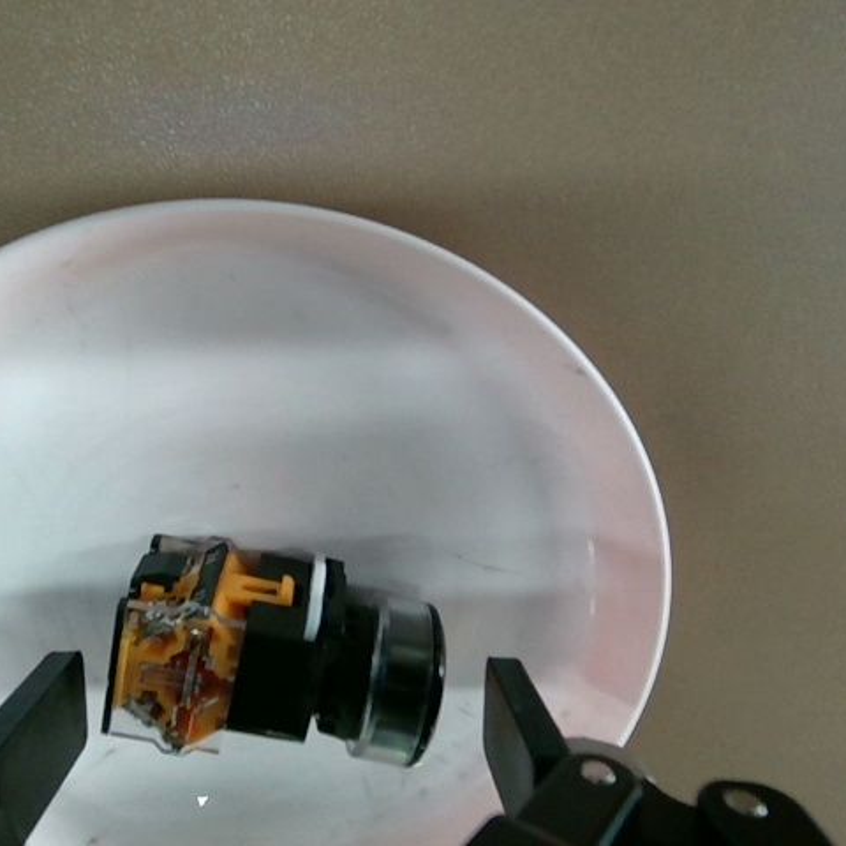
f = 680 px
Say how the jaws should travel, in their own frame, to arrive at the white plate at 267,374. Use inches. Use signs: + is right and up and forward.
(-0.1, +2.9, -0.6)
